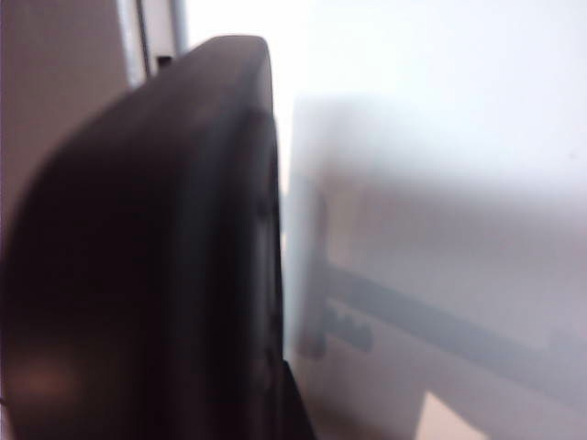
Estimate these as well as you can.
Question: Which lies at a shorter distance from the camera: the surface at x=307, y=223 or the surface at x=412, y=149?
Answer: the surface at x=412, y=149

Question: Quick one: depth of the surface at x=392, y=144? Roughly is fine.
Answer: 4 inches

Question: Which of the surface at x=450, y=149 or the surface at x=363, y=257 is the shorter distance from the camera?
Answer: the surface at x=450, y=149

Question: Quick one: depth of the surface at x=386, y=146? Roughly is fine.
Answer: 4 inches

Question: Give me the range from the camera to the surface at x=515, y=288. Roughly is fine.
Answer: 4 inches

